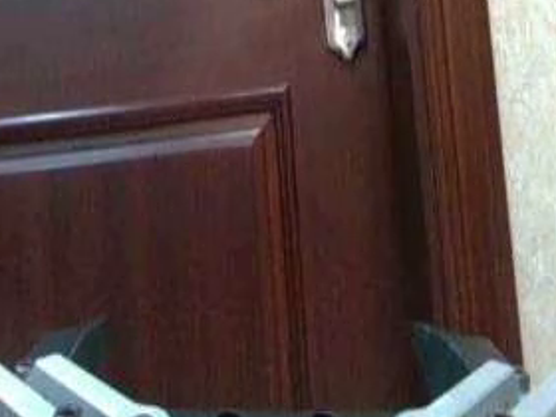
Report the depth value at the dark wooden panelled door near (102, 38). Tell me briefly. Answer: Roughly 71cm.
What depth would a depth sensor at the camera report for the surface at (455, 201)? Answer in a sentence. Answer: That's 62cm.
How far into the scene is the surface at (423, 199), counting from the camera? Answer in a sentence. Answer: Its depth is about 64cm.
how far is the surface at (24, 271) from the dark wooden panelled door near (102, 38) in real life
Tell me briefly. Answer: About 21cm apart.
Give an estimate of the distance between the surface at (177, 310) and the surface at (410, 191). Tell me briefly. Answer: Approximately 26cm.
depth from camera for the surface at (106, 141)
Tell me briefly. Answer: 71cm from the camera.
